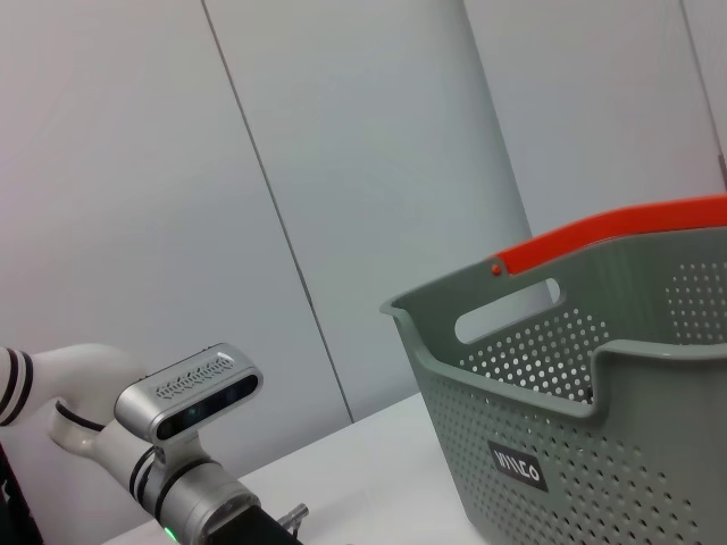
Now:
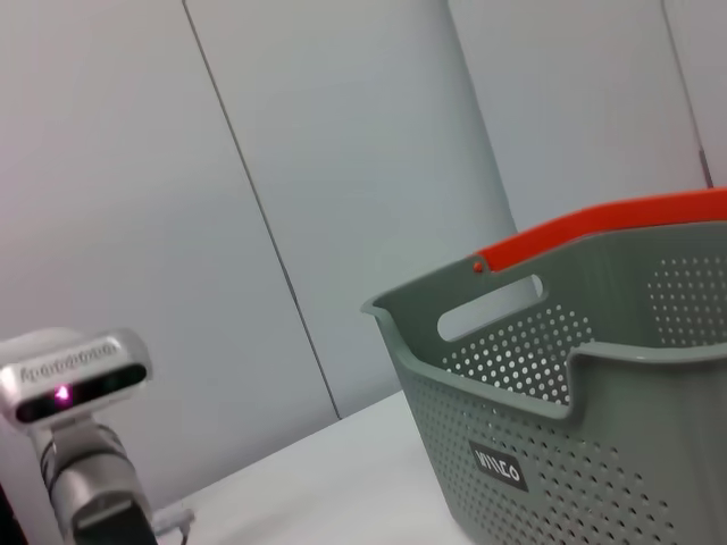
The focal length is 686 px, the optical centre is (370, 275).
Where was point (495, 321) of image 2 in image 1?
[512, 325]
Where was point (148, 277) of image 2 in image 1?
[165, 278]
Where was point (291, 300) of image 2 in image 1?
[306, 302]
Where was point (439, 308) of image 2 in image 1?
[457, 310]
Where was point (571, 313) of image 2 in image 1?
[589, 318]
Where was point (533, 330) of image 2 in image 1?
[550, 334]
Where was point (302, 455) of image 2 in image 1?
[316, 457]
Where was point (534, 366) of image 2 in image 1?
[551, 369]
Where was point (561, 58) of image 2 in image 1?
[580, 63]
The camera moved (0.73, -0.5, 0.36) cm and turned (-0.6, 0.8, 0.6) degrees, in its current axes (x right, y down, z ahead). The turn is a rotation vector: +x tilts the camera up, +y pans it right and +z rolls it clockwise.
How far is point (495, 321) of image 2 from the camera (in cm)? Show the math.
Same point in image 1: (512, 325)
Lens distortion: small
With the camera's turn undone = (512, 325) rotated by (0.6, -0.8, -0.6) degrees = (502, 316)
Parallax in x = 502 - 495 = 7 px, too small to triangulate
Estimated depth ≈ 62.1 cm
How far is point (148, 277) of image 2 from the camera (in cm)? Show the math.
Same point in image 1: (165, 278)
Lens distortion: small
With the camera's turn undone = (165, 278) rotated by (0.6, -0.8, -0.6) degrees = (155, 273)
Parallax in x = 155 - 148 = 7 px, too small to triangulate
Estimated depth ≈ 85.1 cm
